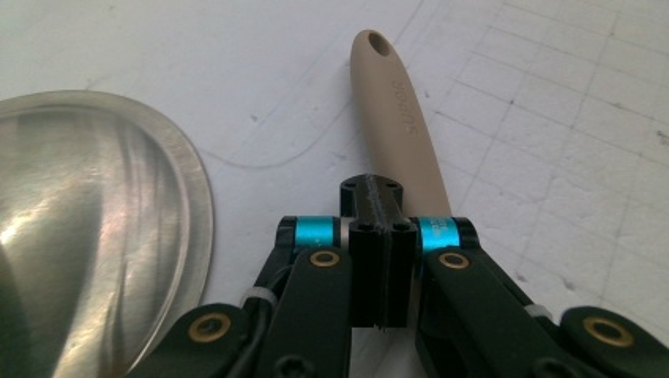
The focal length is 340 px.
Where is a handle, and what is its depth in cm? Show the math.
Pixel: (396, 133)
Edge pixels: (365, 135), (421, 118)
Apparent size = √((421 − 365)² + (135 − 118)²) = 59 px
Physical size ≈ 1.8 cm
Distance from the camera = focal length × physical size ÷ apparent size = 340 × 1.8 ÷ 59 = 10.4 cm
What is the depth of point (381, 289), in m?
0.076
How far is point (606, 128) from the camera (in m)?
0.129
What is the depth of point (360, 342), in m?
0.098
